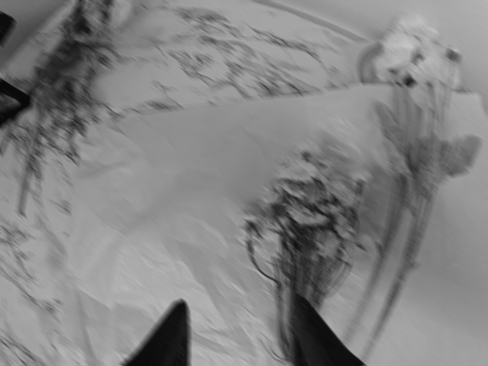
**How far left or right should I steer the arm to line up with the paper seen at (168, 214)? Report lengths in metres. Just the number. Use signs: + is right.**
-0.065

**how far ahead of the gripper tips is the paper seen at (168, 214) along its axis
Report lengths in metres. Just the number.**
0.143

